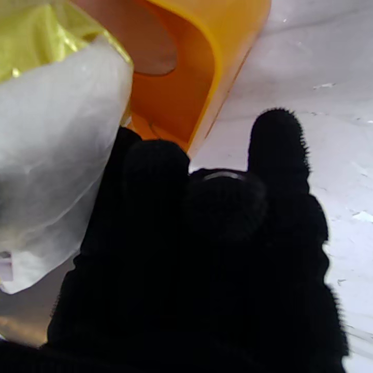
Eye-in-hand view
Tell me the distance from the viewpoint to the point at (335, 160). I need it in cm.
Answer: 16.4cm
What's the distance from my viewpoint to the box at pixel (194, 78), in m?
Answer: 0.165m
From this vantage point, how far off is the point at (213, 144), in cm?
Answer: 19.5cm
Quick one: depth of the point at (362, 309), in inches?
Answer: 9.5in
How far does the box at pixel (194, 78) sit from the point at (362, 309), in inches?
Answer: 8.6in
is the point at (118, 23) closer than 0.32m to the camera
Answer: yes
